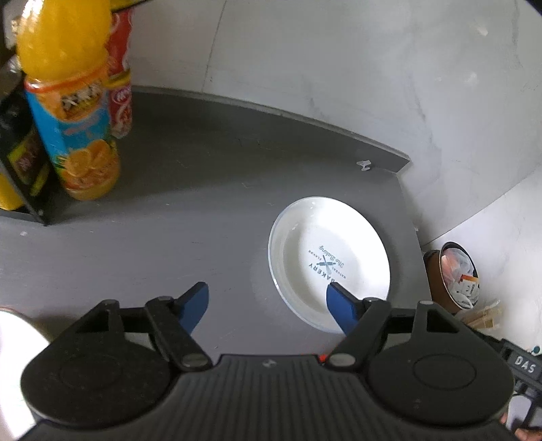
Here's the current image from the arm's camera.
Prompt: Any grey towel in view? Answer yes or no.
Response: no

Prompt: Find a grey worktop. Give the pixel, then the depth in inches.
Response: (169, 237), 11.1in

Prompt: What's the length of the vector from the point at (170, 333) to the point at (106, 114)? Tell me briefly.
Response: About 9.0in, straight-line.

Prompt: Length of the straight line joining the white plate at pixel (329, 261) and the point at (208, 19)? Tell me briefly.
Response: Around 14.4in.

